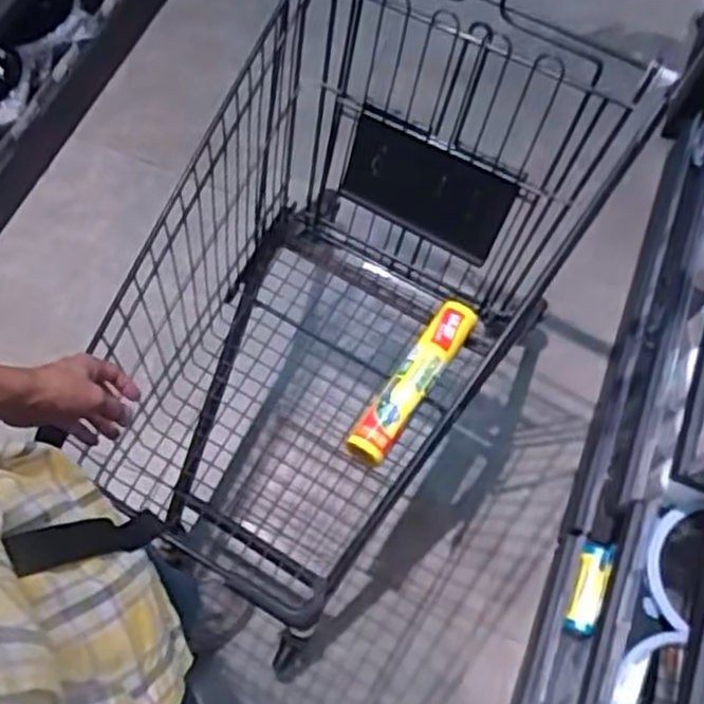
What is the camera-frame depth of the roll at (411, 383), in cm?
109.2
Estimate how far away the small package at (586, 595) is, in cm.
122.5
